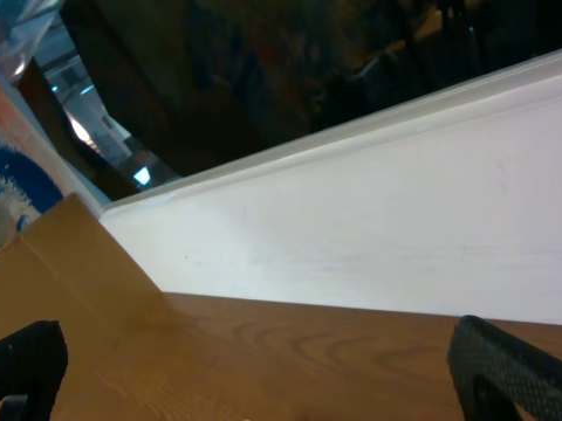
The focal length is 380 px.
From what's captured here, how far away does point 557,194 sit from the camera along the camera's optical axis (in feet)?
1.533

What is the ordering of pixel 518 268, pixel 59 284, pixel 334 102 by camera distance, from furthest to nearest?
pixel 334 102 > pixel 59 284 > pixel 518 268

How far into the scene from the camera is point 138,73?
4.617 feet

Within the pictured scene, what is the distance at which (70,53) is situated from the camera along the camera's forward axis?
0.830 m

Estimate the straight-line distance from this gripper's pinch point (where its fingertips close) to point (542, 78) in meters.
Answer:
0.445

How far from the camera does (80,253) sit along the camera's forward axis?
3.873 ft

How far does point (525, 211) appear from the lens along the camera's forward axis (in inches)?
19.61

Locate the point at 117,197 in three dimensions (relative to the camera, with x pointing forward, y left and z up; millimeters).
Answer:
(1151, 514, 42)

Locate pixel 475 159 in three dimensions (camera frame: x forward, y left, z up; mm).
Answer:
(484, -235, 62)

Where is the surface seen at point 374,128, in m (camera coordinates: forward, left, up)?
(0.534, -0.126, 0.113)

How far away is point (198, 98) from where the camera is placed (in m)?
1.596

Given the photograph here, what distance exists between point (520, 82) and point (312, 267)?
19.49 inches

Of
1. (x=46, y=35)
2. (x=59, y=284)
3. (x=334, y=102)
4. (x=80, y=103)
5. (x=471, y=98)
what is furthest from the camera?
(x=334, y=102)

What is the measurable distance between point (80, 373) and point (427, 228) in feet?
3.705

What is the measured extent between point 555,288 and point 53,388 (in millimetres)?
635

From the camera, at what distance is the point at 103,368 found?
1.153m

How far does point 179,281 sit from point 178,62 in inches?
35.98

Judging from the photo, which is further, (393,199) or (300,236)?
(300,236)

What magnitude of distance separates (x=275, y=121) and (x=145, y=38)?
28.57 inches

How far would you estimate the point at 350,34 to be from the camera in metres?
2.503

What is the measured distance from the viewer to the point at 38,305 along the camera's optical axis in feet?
3.545

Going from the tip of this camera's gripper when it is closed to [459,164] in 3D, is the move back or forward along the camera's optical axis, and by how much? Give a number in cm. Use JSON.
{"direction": "forward", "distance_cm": 40.4}

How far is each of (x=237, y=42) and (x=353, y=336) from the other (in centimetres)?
151.8

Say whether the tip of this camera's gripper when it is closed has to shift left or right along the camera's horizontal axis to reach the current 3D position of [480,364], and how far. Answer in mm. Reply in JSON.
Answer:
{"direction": "right", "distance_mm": 53}

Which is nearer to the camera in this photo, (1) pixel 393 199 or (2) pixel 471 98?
(2) pixel 471 98

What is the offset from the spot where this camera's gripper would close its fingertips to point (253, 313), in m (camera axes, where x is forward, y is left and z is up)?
(0.892, 0.064, -0.235)

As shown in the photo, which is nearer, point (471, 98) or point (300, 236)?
point (471, 98)
